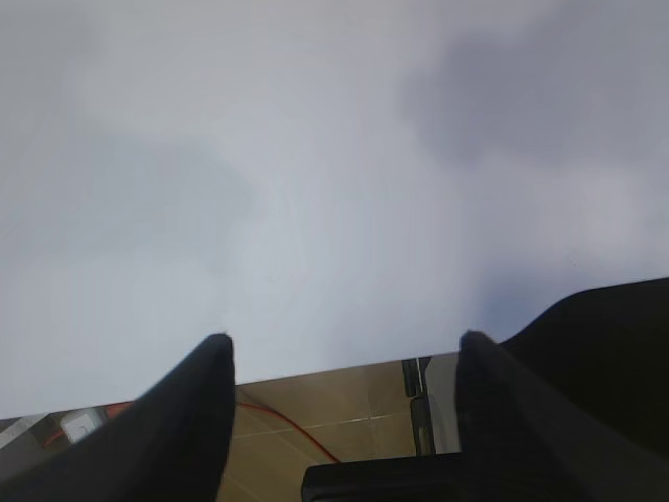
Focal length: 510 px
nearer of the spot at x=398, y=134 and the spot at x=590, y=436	The spot at x=590, y=436
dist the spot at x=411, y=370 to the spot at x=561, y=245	838 millimetres
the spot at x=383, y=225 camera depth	294 millimetres
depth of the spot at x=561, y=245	287 millimetres
